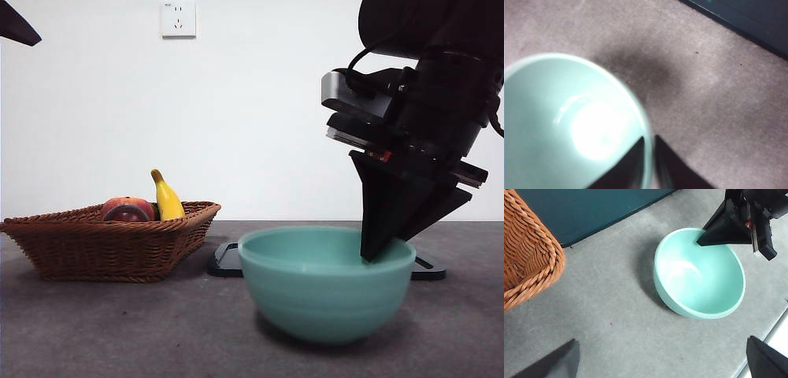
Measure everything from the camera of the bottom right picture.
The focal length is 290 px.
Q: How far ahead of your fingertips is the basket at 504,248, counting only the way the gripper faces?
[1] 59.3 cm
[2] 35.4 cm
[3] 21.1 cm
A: [3] 21.1 cm
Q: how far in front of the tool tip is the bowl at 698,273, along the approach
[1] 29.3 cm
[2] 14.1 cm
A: [1] 29.3 cm
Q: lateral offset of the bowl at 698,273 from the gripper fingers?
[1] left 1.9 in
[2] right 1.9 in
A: [2] right 1.9 in
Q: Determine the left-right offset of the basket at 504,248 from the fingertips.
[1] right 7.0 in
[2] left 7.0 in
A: [2] left 7.0 in
